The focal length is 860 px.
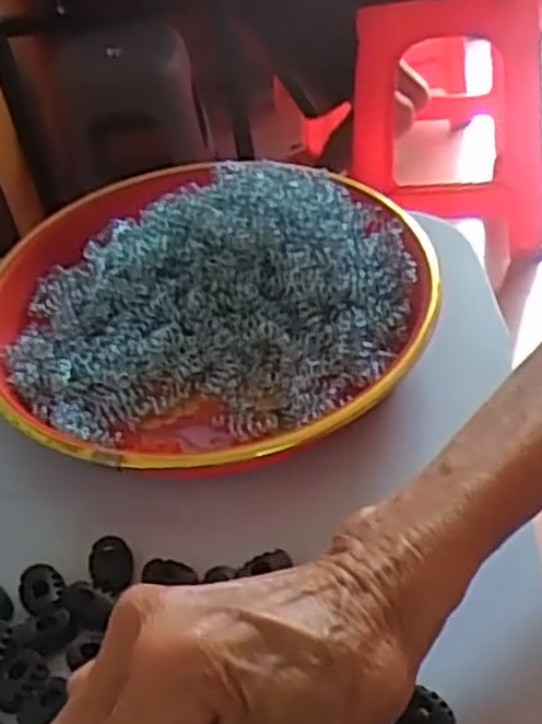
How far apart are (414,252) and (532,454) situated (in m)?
0.188

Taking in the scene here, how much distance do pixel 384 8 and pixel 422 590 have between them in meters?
1.445

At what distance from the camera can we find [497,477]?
0.259 m

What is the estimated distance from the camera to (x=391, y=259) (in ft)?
1.433

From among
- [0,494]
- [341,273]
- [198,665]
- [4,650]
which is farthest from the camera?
[341,273]

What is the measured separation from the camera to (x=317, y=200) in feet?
1.489

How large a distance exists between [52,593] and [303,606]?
0.445 feet

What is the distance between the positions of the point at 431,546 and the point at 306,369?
0.533 ft

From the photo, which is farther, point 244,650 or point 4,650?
point 4,650

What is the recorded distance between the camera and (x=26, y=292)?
0.473 meters

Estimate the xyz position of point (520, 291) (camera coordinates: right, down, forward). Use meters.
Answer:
(0.509, -0.141, 1.758)

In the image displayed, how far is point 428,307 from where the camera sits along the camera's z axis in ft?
1.327

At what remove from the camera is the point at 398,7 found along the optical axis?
5.066ft

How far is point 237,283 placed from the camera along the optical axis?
1.409 feet

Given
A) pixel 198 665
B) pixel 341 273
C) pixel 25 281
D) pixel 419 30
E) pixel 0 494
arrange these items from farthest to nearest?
pixel 419 30 → pixel 25 281 → pixel 341 273 → pixel 0 494 → pixel 198 665

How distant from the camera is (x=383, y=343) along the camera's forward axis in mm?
409

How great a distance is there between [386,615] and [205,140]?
2090mm

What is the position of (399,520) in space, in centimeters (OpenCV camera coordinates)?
(4.0, 5.0, 26.5)

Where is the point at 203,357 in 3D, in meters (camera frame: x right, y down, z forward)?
(-0.031, -0.001, 0.413)

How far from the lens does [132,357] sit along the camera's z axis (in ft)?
1.372

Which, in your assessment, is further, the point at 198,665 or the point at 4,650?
the point at 4,650

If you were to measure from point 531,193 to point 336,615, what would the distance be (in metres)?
1.580

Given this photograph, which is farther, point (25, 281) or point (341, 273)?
point (25, 281)
